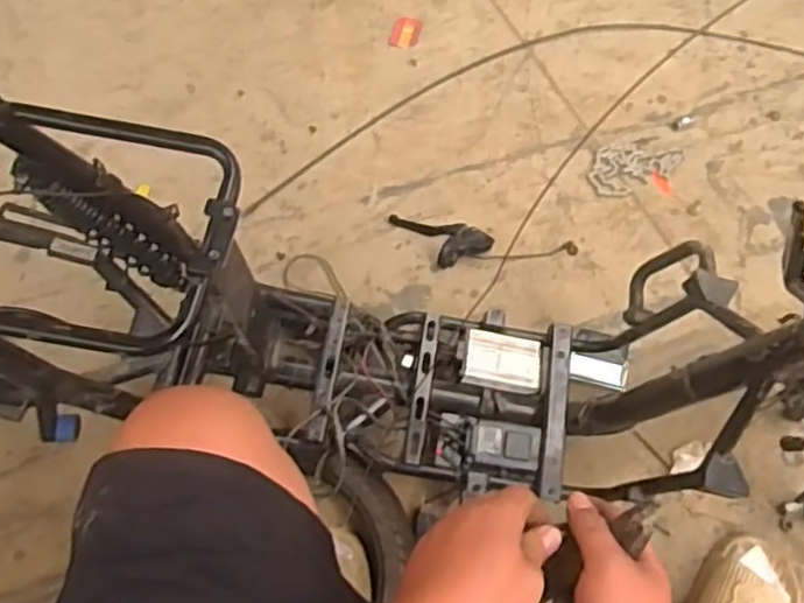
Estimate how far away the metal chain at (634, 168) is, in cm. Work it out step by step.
Endpoints: (586, 175), (682, 160)
Real size ≈ 16.4 cm
Size in pixels = √((682 − 586)² + (175 − 160)²) = 97 px
Focal length ≈ 760 px
Depth = focal length × real size / size in pixels = 760 × 16.4 / 97 = 128.5 cm
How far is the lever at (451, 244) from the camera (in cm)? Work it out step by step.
Endpoints: (388, 224), (494, 238)
Real size ≈ 16.6 cm
Size in pixels = √((494 − 388)² + (238 − 224)²) = 107 px
Depth = focal length × real size / size in pixels = 760 × 16.6 / 107 = 117.9 cm
